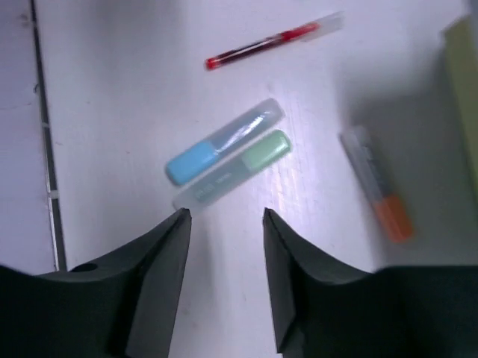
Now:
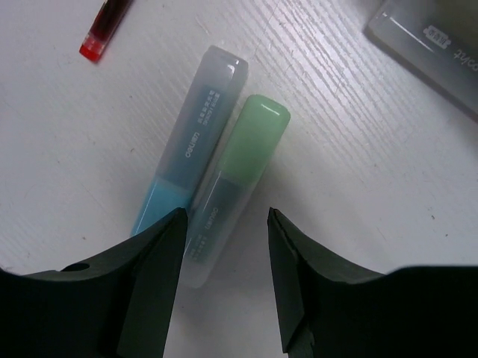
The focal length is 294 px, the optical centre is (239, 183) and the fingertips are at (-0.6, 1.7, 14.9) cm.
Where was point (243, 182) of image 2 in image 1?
[250, 168]
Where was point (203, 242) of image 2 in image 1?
[210, 189]
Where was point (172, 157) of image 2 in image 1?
[221, 132]
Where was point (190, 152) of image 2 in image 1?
[233, 135]
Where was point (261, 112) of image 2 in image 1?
[277, 140]
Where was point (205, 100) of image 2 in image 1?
[256, 117]
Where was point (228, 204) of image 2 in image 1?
[236, 175]
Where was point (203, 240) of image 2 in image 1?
[211, 188]
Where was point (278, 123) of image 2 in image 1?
[281, 150]
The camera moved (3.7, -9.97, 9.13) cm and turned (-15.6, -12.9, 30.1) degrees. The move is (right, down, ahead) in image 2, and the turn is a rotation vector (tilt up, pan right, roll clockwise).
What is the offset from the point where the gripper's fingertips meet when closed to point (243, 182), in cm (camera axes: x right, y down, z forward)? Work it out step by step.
Same point in image 1: (250, 168)
Lens distortion: small
With the camera's turn undone = (250, 168) rotated by (15.6, 12.9, -30.1) degrees = (286, 64)
Disparity in y = 64 - 182 = -118 px
Pixels from centre = 64 - 183 = -119 px
Depth = (focal length * move down - pixels from centre * move ahead) / disparity = (294 * (-9.97) - (-119) * 9.13) / (-118) = (-2931.18 - (-1086.47)) / (-118) = -1844.71 / (-118) = 15.6 cm
Right of the camera = (x - centre x) * depth / focal length = (243 - 239) * 15.6 / 294 = 0.2 cm
Down from the camera = (y - centre y) * depth / focal length = (182 - 183) * 15.6 / 294 = -0.1 cm
Offset = (right, down, depth) - fingertips = (0.2, -0.1, 15.6) - (-0.6, 1.7, 14.9) = (0.8, -1.8, 0.7) cm
Between the fingers? no
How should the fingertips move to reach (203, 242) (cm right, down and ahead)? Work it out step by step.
Same point in image 1: (210, 189)
Lens distortion: small
With the camera's turn undone = (210, 189) rotated by (15.6, 12.9, -30.1) degrees = (260, 108)
Disparity in y = 108 - 242 = -134 px
Pixels from centre = 108 - 183 = -75 px
Depth = (focal length * move down - pixels from centre * move ahead) / disparity = (294 * (-9.97) - (-75) * 9.13) / (-134) = (-2931.18 - (-684.75)) / (-134) = -2246.43 / (-134) = 16.8 cm
Right of the camera = (x - centre x) * depth / focal length = (203 - 239) * 16.8 / 294 = -2.1 cm
Down from the camera = (y - centre y) * depth / focal length = (242 - 183) * 16.8 / 294 = 3.4 cm
Offset = (right, down, depth) - fingertips = (-2.1, 3.4, 16.8) - (-0.6, 1.7, 14.9) = (-1.5, 1.7, 1.9) cm
Between the fingers? no
